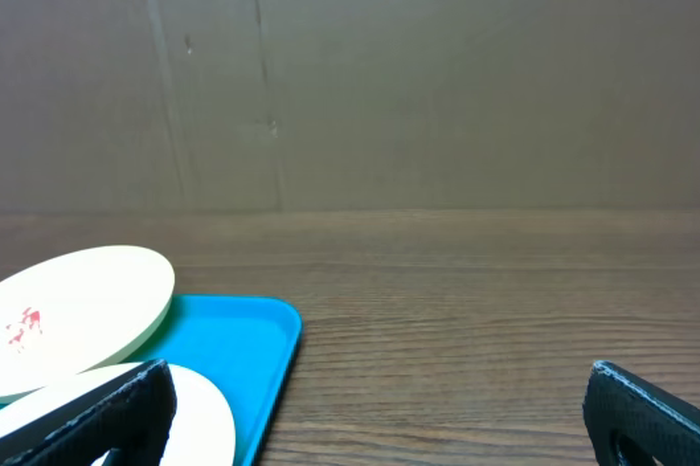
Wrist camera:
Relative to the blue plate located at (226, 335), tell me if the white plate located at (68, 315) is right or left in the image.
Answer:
Left
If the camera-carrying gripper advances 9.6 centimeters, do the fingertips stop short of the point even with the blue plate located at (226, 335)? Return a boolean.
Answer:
True
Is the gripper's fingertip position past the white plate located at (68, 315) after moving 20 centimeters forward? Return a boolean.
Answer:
False
